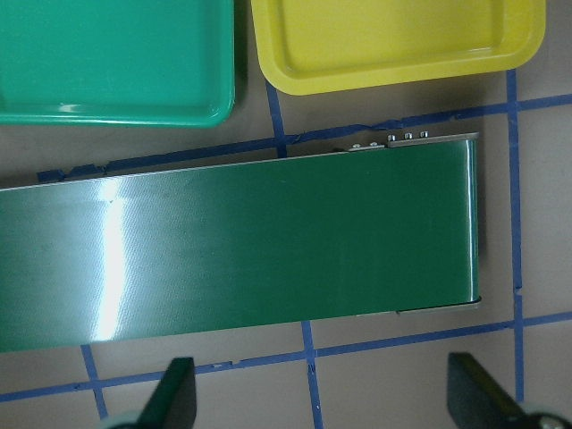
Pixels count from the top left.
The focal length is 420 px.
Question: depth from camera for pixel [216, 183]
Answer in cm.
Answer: About 35.6 cm

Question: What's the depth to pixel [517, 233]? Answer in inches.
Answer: About 17.5 in

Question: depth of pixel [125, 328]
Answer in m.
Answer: About 0.381 m

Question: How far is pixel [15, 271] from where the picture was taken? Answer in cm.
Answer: About 36.8 cm

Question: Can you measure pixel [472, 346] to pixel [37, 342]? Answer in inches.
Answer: About 17.8 in

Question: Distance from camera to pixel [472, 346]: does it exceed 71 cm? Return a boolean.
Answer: False

